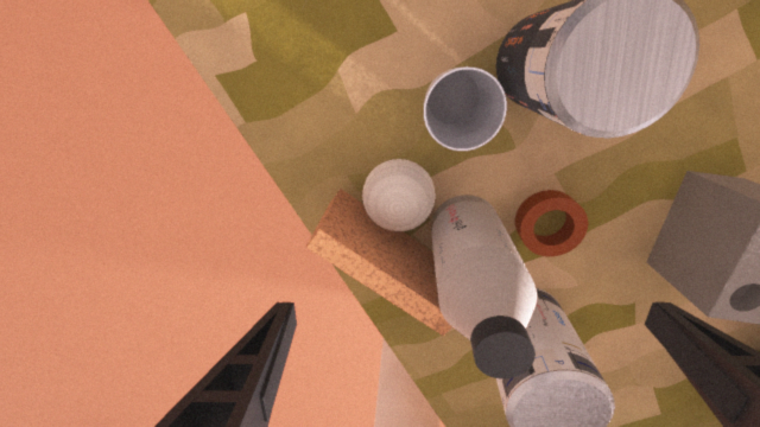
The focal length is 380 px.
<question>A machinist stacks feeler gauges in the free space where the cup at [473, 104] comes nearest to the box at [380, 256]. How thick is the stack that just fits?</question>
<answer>Roughly 3.6 inches.</answer>
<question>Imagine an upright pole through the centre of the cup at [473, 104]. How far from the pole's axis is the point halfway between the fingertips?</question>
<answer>Roughly 1.4 inches.</answer>
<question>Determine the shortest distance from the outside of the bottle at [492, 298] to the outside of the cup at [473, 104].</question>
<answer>Roughly 2.2 inches.</answer>
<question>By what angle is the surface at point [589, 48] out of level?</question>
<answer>Roughly 0°.</answer>
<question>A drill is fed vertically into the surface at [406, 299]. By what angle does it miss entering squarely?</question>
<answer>Roughly 0°.</answer>
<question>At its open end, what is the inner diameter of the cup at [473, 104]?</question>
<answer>Roughly 1.8 inches.</answer>
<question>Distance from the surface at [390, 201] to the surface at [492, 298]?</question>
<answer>Roughly 4.0 inches.</answer>
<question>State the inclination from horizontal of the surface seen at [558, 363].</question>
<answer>Roughly 90°.</answer>
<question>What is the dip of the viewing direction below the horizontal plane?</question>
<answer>Roughly 67°.</answer>
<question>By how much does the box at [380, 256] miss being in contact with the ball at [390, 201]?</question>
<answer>Roughly 0.2 inches.</answer>
